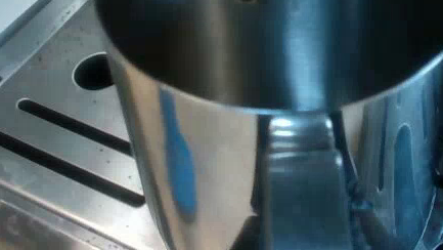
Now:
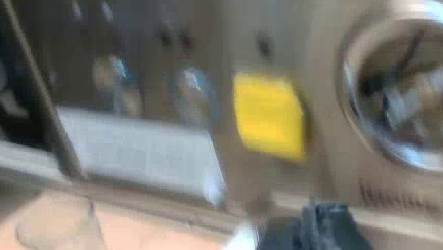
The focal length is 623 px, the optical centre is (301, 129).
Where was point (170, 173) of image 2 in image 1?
out of view
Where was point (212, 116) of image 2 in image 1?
out of view
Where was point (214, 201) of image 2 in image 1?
out of view
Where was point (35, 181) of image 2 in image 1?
out of view
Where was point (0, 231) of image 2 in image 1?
out of view
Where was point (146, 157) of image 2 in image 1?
out of view
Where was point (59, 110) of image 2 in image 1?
out of view
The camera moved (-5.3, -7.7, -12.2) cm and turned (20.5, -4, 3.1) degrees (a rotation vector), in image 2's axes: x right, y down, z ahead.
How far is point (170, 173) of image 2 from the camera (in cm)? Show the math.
In image 1: out of view, so can't triangulate
Depth by eye ≈ 22.5 cm
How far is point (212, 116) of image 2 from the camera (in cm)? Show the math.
In image 1: out of view, so can't triangulate
Depth by eye ≈ 20.1 cm
